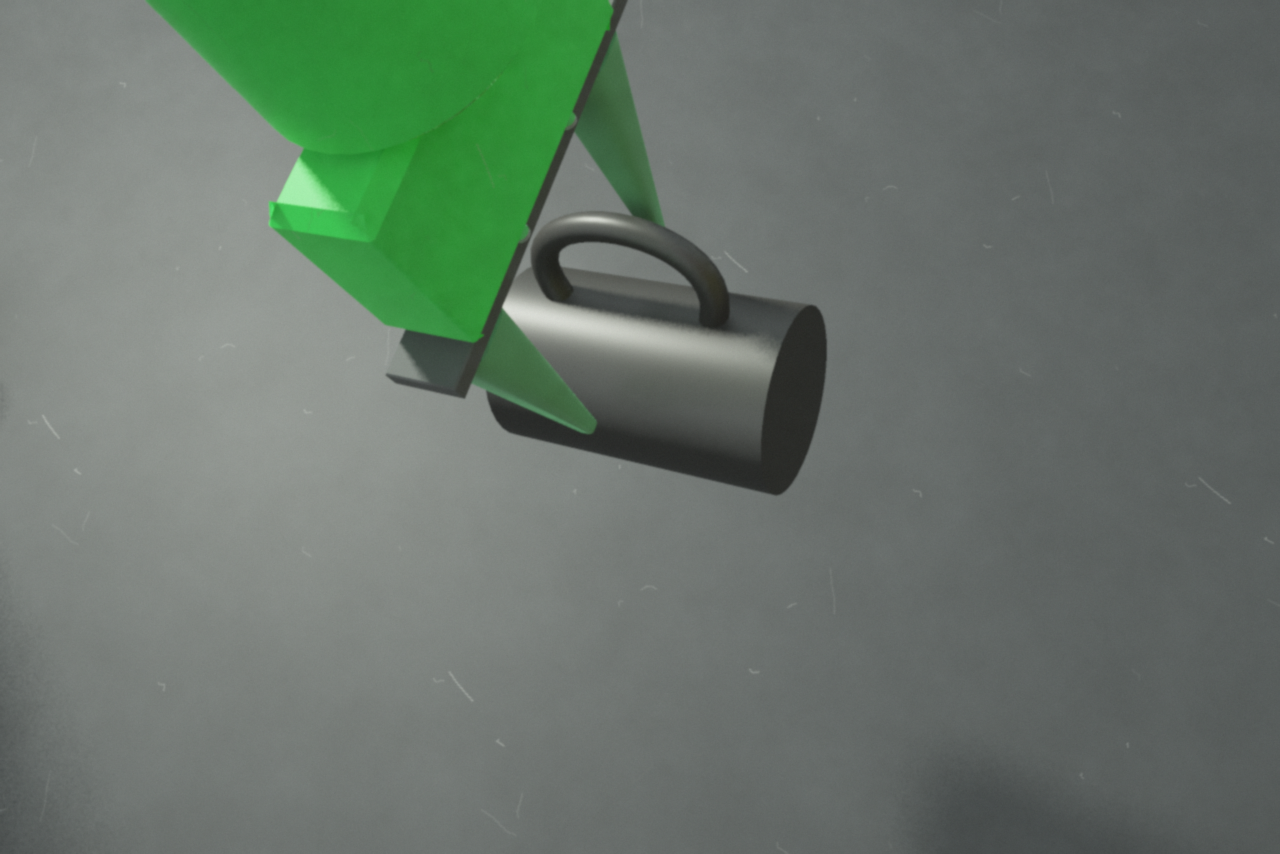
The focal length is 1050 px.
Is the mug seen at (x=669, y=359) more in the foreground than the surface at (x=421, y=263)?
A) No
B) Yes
A
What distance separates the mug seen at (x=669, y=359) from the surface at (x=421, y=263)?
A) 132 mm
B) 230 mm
A
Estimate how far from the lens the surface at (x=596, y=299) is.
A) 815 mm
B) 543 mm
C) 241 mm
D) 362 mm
D
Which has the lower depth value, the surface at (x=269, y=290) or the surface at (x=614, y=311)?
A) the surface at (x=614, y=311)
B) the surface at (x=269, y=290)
A
